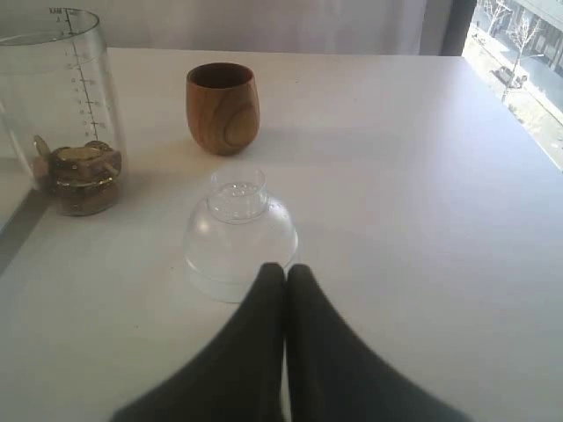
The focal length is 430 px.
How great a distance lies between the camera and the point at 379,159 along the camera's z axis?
452mm

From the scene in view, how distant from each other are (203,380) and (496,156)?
464 mm

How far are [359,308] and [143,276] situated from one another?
0.156 meters

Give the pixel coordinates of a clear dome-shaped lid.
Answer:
(239, 237)

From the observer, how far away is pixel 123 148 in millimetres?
382

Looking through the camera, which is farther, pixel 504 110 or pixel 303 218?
pixel 504 110

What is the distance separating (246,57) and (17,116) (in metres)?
0.437

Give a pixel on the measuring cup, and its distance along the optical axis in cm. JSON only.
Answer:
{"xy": [66, 97], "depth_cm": 31.0}

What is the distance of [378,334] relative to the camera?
0.281 m

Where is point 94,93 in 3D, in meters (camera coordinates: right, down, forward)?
(-0.138, -0.073, 0.323)

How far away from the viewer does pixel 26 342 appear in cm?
27.4

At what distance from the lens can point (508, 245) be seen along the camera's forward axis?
349mm

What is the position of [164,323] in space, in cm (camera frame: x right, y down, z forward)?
(-7.6, 8.7, 28.6)

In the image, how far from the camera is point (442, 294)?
309mm

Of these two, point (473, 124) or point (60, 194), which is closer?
point (60, 194)

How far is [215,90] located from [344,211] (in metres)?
0.161

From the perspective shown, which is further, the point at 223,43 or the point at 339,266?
the point at 223,43

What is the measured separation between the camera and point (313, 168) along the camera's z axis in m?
0.437

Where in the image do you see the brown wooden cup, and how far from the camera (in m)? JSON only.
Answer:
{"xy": [223, 106], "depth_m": 0.406}

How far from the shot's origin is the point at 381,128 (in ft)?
1.659
